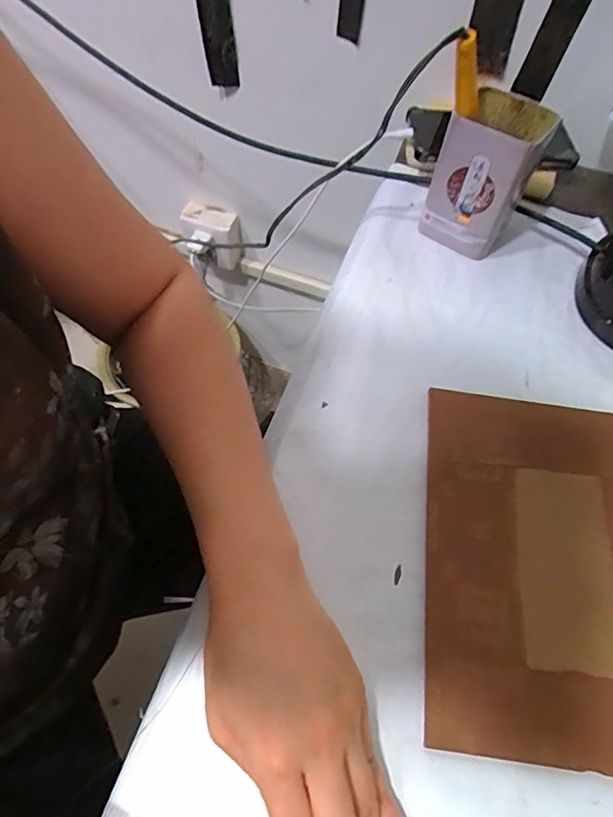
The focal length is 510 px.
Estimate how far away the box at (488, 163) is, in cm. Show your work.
Edges: (521, 96), (443, 245)
Real span ≈ 14.6 cm
Span in pixels = √((521 - 443)² + (245 - 96)²) = 168 px
Distance = focal length × real span / span in pixels = 510 × 14.6 / 168 = 44.3 cm
